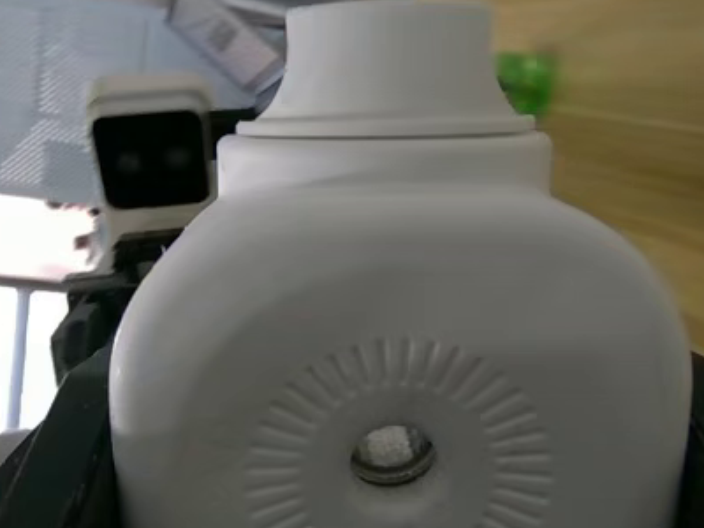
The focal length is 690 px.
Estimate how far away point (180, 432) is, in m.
0.06
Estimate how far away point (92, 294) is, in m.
0.24
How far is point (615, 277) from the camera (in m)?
0.06
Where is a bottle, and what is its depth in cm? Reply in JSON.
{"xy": [400, 391], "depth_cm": 6.6}
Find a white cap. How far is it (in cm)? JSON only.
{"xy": [379, 69], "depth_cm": 6.8}
